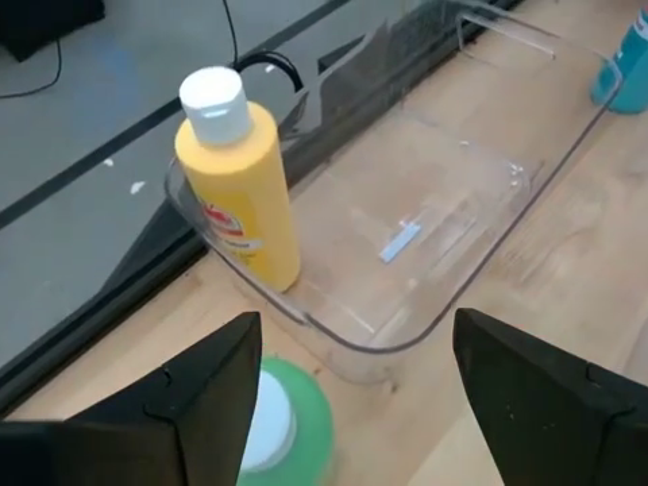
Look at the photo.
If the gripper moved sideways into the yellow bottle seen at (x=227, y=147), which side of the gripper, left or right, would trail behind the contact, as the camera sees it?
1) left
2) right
2
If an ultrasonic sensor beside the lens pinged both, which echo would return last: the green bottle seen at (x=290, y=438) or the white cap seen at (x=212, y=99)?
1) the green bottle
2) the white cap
2
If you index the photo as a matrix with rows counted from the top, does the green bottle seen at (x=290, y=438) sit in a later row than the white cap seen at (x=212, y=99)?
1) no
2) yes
2
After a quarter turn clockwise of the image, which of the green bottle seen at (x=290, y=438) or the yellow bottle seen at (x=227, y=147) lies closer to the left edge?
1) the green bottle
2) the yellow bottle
1
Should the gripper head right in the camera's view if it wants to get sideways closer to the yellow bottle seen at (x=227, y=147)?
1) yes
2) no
2
